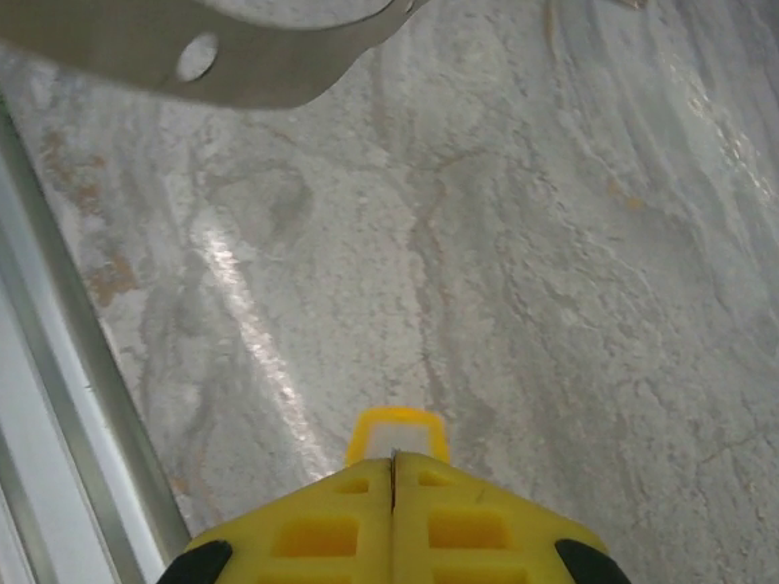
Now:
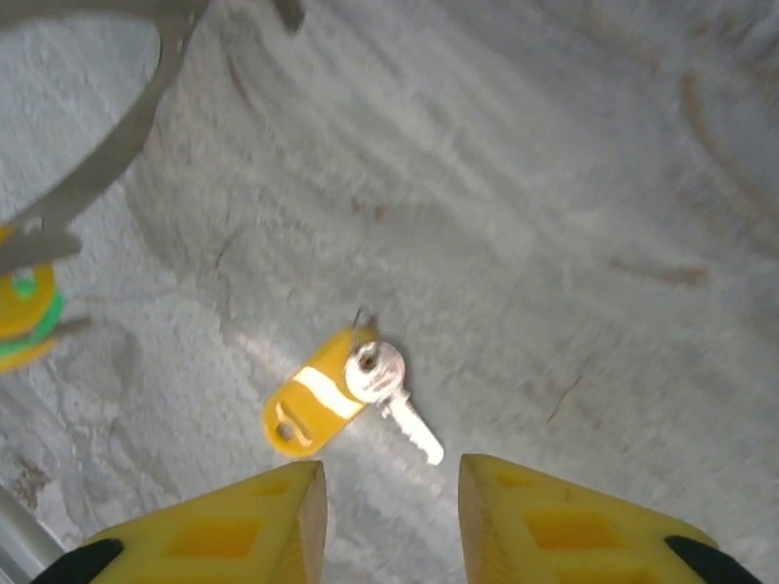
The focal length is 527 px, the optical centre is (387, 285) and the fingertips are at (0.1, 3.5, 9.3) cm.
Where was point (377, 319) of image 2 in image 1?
[579, 298]
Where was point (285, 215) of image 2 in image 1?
[534, 160]
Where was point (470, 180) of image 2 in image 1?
[732, 220]
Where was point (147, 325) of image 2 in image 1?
[331, 189]
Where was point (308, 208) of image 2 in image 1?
[561, 165]
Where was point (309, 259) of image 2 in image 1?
[539, 211]
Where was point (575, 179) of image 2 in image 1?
out of view
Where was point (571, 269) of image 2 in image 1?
out of view
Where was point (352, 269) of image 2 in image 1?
[578, 241]
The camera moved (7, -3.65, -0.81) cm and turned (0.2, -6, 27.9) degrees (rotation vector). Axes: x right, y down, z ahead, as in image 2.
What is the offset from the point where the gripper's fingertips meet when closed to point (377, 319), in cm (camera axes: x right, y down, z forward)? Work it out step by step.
In image 1: (579, 298)
Lens distortion: small
Corrected for the turn = (579, 298) rotated by (-0.2, 6, -27.9) degrees = (625, 191)
Shift in x = 625 − 377 = 248 px
Pixels from centre = 625 − 387 = 238 px
Depth = (focal length × move right − pixels from centre × move ahead) ÷ shift = (527 × 7 − 238 × (-0.81)) ÷ 248 = (3689 − (-192.78)) ÷ 248 = 3881.78 ÷ 248 = 15.7 cm
Right of the camera = (x − centre x) × depth ÷ focal length = (377 − 387) × 15.7 ÷ 527 = -0.3 cm
Down from the camera = (y − centre y) × depth ÷ focal length = (319 − 285) × 15.7 ÷ 527 = 1.0 cm
Offset = (right, down, depth) − fingertips = (-0.3, 1.0, 15.7) − (0.1, 3.5, 9.3) = (-0.4, -2.5, 6.4) cm
Would closing now pinch that exact spot? no
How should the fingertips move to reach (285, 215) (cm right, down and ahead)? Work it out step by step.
In image 1: (534, 160)
Lens distortion: small
Corrected for the turn = (534, 160) rotated by (-0.2, 6, -27.9) degrees = (515, 89)
Shift in x = 515 − 285 = 230 px
Pixels from centre = 515 − 387 = 128 px
Depth = (focal length × move right − pixels from centre × move ahead) ÷ shift = (527 × 7 − 128 × (-0.81)) ÷ 230 = (3689 − (-103.68)) ÷ 230 = 3792.68 ÷ 230 = 16.5 cm
Right of the camera = (x − centre x) × depth ÷ focal length = (285 − 387) × 16.5 ÷ 527 = -3.2 cm
Down from the camera = (y − centre y) × depth ÷ focal length = (215 − 285) × 16.5 ÷ 527 = -2.2 cm
Offset = (right, down, depth) − fingertips = (-3.2, -2.2, 16.5) − (0.1, 3.5, 9.3) = (-3.3, -5.7, 7.2) cm
Would closing now pinch that exact spot? no
